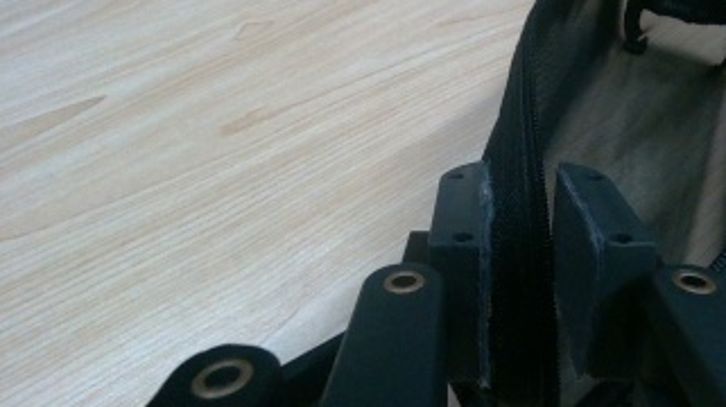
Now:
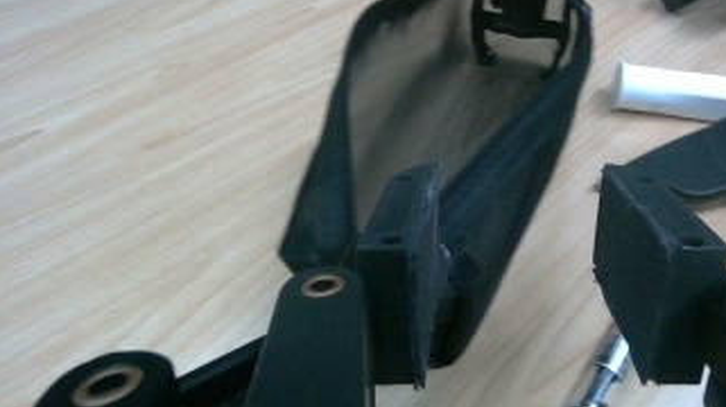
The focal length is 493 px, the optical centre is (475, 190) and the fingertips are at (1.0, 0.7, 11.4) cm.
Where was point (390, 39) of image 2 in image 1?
[565, 27]
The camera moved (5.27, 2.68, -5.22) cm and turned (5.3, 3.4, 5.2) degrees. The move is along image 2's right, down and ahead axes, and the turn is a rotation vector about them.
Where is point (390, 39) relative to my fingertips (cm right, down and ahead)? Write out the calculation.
Match in image 1: (565, 27)
Lens distortion: small
Corrected for the turn = (565, 27) rotated by (-5.3, -3.4, -5.2) degrees = (521, 71)
Disparity in x = 521 − 390 = 131 px
Pixels from centre = 521 − 475 = 46 px
Depth = (focal length × move right − pixels from centre × move ahead) ÷ disparity = (493 × 5.27 − 46 × (-5.22)) ÷ 131 = (2598.11 − (-240.12)) ÷ 131 = 2838.23 ÷ 131 = 21.7 cm
Right of the camera = (x − centre x) × depth ÷ focal length = (390 − 475) × 21.7 ÷ 493 = -3.7 cm
Down from the camera = (y − centre y) × depth ÷ focal length = (39 − 190) × 21.7 ÷ 493 = -6.6 cm
Offset = (right, down, depth) − fingertips = (-3.7, -6.6, 21.7) − (1.0, 0.7, 11.4) = (-4.7, -7.3, 10.3) cm
Would the fingertips close on that exact spot? no
